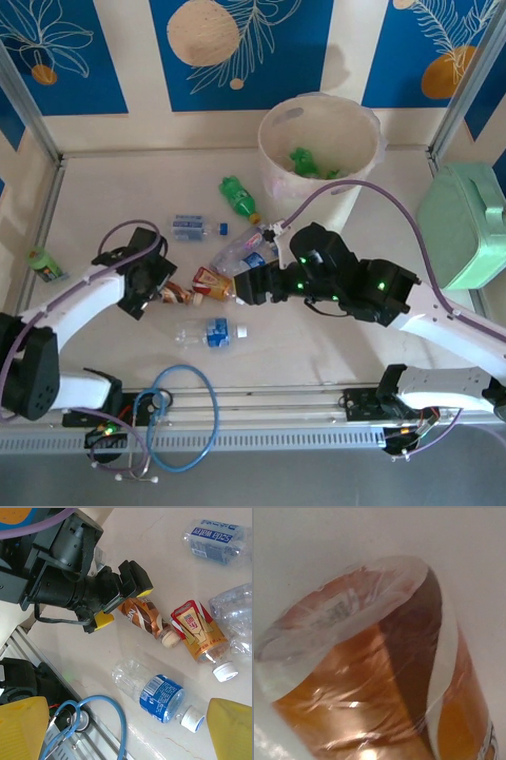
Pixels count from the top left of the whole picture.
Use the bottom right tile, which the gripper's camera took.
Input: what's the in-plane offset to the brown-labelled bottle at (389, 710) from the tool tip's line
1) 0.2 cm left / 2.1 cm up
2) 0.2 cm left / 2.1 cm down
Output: 1
